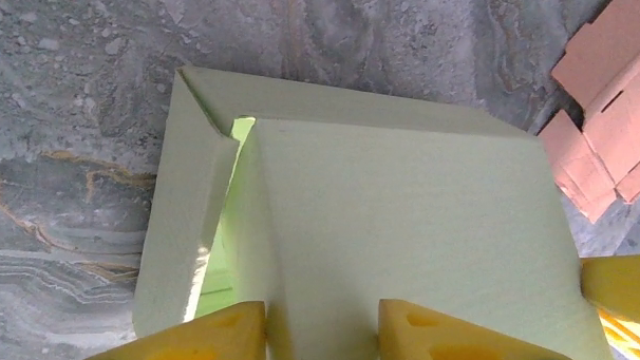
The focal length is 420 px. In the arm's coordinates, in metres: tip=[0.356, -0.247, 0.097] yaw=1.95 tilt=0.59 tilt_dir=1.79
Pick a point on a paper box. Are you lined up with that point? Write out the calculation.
Paper box: pixel (362, 199)
Where the gripper would land: (320, 323)
Offset right in the image ≈ 0.021 m
Offset up in the image ≈ 0.018 m
Image right, in the arm's axes = (cos(yaw), sin(yaw)) = (cos(1.95), sin(1.95)) = (-0.370, 0.929)
Image up, in the arm's axes = (-sin(yaw), cos(yaw)) = (-0.929, -0.370)
Move = offset right × image right + offset up × image up = 0.021 × (-0.370, 0.929) + 0.018 × (-0.929, -0.370) = (-0.024, 0.013) m
Target = tip + move = (0.356, -0.247) + (-0.024, 0.013) = (0.332, -0.234) m
Length of the move = √((-0.024)² + 0.013²) = 0.027 m
Lined up (within 0.02 m)? 0.027 ≥ 0.02, so no
